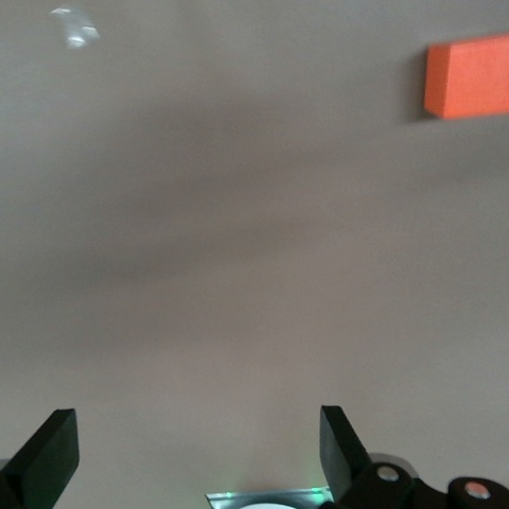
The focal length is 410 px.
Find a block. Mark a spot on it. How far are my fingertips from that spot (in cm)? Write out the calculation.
Where the fingertips would meet: pixel (201, 414), depth: about 16.4 cm
Block: pixel (472, 73), depth: about 28.3 cm
Forward = object depth - fingertip depth = 28.3 - 16.4 = 11.9 cm
Right of the fingertips: about 18.1 cm
Down from the fingertips: about -19.2 cm
Total distance = sqrt(forward^2 + right^2 + down^2) = sqrt(11.9^2 + 18.1^2 + (-19.2)^2) = 28.9 cm
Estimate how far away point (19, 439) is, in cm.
61.9
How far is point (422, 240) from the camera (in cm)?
39.6
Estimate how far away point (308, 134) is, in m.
0.360
